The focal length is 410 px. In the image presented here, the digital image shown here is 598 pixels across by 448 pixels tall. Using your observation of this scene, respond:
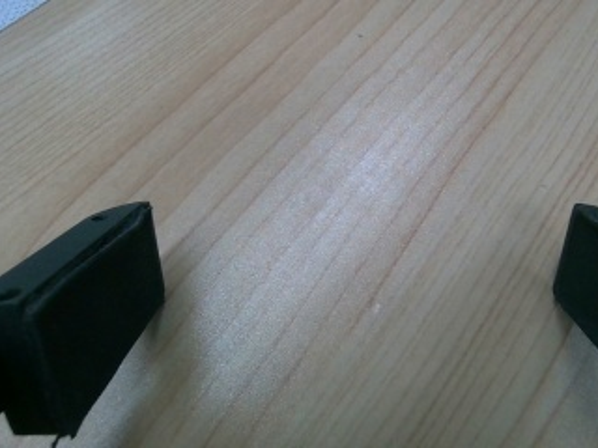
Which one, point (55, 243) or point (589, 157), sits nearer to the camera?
point (55, 243)

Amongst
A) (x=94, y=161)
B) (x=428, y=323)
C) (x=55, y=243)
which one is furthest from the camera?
(x=94, y=161)

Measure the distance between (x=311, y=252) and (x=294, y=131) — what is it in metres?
0.036

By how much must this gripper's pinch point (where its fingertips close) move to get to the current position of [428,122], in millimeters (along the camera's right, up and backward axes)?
(18, 31, -3)

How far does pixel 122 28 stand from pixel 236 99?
0.048 m

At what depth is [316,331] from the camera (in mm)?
94

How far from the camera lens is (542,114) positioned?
113 millimetres

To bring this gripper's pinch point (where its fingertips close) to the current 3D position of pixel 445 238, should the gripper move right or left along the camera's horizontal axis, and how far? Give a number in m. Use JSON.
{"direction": "right", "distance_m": 0.018}

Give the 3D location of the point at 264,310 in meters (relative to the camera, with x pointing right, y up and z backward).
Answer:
(-0.008, -0.020, -0.097)

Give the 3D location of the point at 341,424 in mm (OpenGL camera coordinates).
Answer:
(9, -43, -86)

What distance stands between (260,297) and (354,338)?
2.4cm

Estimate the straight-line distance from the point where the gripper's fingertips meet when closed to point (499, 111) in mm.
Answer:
53

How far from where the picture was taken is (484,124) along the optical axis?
11.2cm

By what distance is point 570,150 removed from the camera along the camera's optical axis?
108mm

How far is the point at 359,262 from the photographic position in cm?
9.9

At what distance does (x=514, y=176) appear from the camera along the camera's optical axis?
106 mm

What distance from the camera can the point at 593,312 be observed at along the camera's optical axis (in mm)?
73

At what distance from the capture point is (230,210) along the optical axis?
10.7cm

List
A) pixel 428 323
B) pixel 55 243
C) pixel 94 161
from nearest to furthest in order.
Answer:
pixel 55 243 → pixel 428 323 → pixel 94 161

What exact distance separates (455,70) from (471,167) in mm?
34

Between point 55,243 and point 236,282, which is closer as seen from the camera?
point 55,243

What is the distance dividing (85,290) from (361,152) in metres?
0.075

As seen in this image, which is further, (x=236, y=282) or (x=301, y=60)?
(x=301, y=60)

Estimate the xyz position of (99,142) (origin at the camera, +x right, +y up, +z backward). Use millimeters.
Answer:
(-55, 23, -117)

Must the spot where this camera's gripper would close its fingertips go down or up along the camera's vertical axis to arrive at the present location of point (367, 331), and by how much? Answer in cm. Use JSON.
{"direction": "down", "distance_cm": 2.3}

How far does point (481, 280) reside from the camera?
9.6cm

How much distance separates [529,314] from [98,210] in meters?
0.111
